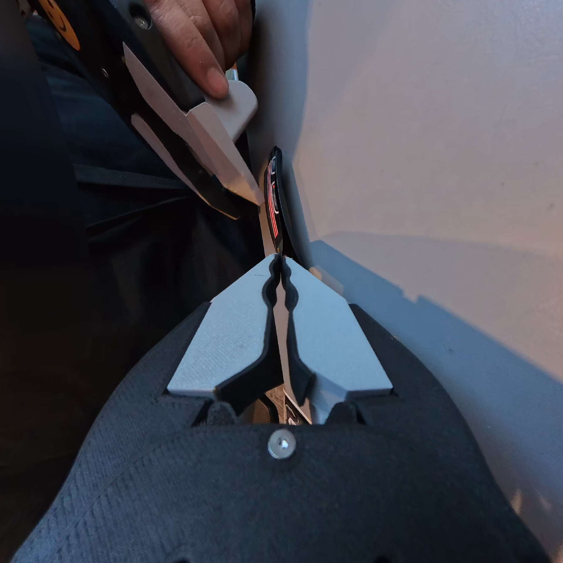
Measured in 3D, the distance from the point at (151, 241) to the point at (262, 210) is 12 centimetres.
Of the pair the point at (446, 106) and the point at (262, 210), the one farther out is the point at (262, 210).
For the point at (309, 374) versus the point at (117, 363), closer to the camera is the point at (309, 374).
